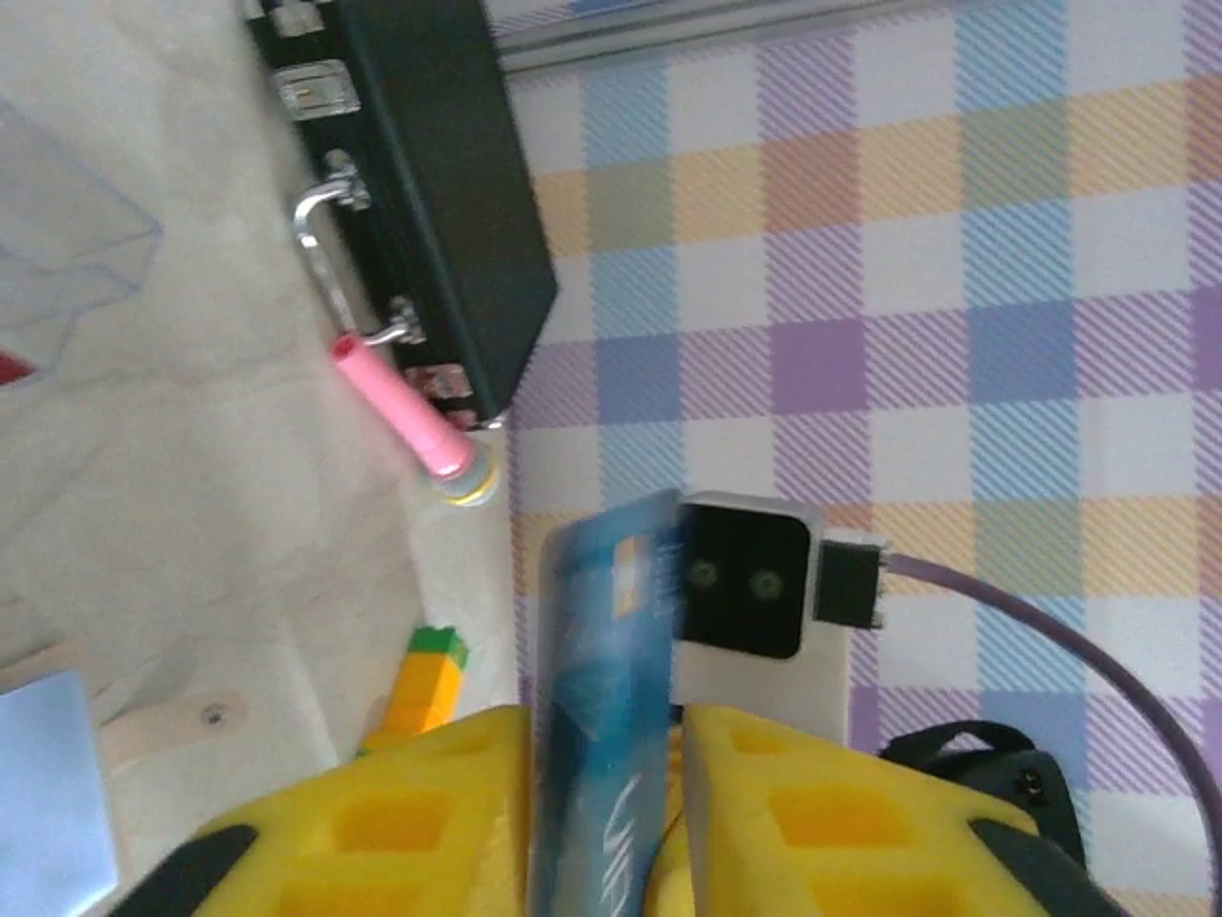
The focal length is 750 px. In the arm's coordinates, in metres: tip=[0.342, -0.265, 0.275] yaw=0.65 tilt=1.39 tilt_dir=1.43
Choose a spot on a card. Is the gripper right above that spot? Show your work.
Card: pixel (608, 669)
Going straight down, the gripper lands: left of the image
Offset right in the image ≈ -0.011 m (measured in the arm's xy plane; from this camera angle, the point appears right of the landing spot)
Offset up in the image ≈ 0.008 m
Image right, in the arm's axes = (cos(yaw), sin(yaw)) = (cos(0.65), sin(0.65)) = (0.796, 0.605)
Image up, in the arm's axes = (-sin(yaw), cos(yaw)) = (-0.605, 0.796)
Move = offset right × image right + offset up × image up = -0.011 × (0.796, 0.605) + 0.008 × (-0.605, 0.796) = (-0.014, 0.000) m
New position = tip + move = (0.342, -0.265) + (-0.014, 0.000) = (0.328, -0.265) m
Length of the move = √((-0.014)² + 0.000²) = 0.014 m
Lined up (within 0.02 m)? 0.014 < 0.02, so yes
